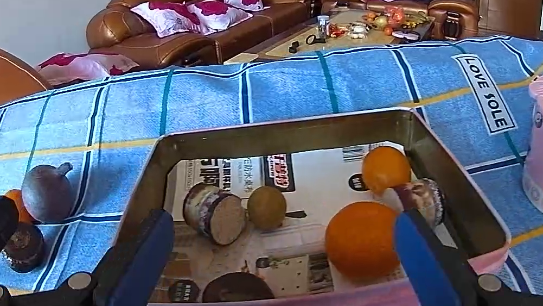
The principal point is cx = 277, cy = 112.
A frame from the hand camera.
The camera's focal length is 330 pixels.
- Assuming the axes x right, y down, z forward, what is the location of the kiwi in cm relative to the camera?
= (-0.9, 5.4, 20.6)
